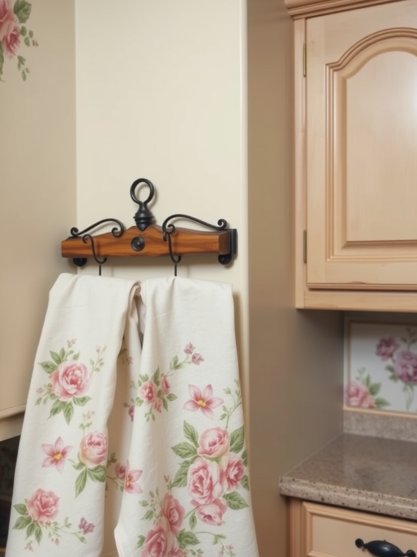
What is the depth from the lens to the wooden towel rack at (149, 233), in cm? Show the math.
Edge pixels: (61, 241), (237, 244)
Real span parallel to the image plane: about 34.4 cm
Span in the image = sqrt((237 - 61)^2 + (244 - 241)^2) = 176 px
Focal length: about 660 px
Distance = focal length * real span / span in the image = 660 * 34.4 / 176 = 129.0 cm
